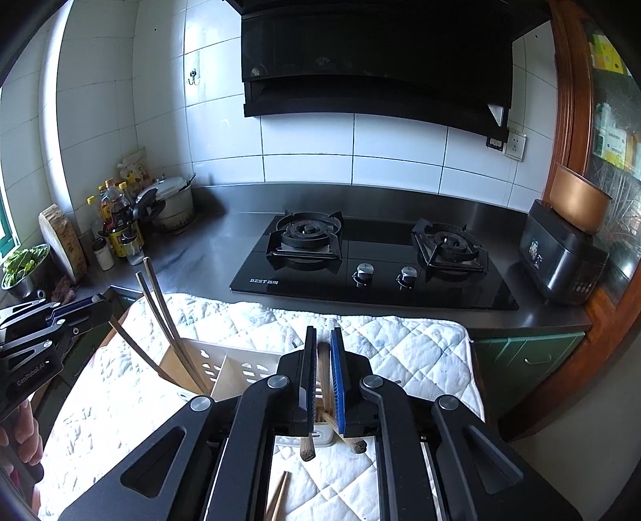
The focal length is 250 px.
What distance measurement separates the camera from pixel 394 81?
22.03 inches

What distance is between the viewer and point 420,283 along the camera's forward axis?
57.8 centimetres

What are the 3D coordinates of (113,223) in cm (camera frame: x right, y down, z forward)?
(-70.1, -17.0, 61.4)

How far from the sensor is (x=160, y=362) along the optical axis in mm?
217

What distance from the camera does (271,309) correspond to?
19.41 inches

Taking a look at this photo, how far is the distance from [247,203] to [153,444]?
96.4 cm

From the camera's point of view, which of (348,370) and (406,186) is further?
(406,186)

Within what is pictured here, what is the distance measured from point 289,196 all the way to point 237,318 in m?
0.568

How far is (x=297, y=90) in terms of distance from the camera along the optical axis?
2.039 feet

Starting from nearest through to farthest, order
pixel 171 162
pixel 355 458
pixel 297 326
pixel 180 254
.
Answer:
pixel 355 458 → pixel 297 326 → pixel 180 254 → pixel 171 162

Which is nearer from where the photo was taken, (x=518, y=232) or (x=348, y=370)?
(x=348, y=370)

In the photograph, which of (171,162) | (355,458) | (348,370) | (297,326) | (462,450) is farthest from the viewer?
(171,162)

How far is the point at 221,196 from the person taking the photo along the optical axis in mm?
911

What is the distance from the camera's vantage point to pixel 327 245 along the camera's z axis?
67.7cm

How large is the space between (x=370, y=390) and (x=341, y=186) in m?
0.837

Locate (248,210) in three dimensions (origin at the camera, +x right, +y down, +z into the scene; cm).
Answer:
(-28.2, -24.8, 93.6)

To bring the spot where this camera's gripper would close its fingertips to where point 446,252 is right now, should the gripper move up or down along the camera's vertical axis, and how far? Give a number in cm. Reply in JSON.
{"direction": "up", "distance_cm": 9.3}

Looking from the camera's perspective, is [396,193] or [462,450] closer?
[462,450]

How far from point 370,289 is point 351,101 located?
56.3cm

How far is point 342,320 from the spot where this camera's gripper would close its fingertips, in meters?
0.339

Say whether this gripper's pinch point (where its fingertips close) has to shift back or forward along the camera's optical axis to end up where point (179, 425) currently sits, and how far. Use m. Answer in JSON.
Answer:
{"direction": "back", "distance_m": 0.076}

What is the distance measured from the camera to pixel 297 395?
0.256 ft

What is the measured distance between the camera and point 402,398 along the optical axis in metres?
0.069

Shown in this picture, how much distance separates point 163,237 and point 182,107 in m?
0.539

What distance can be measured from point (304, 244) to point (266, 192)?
0.355 m

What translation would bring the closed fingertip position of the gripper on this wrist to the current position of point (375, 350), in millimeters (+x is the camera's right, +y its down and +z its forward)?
(95, 96, 272)

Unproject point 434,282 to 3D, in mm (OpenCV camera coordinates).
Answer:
(292, 25, 581)
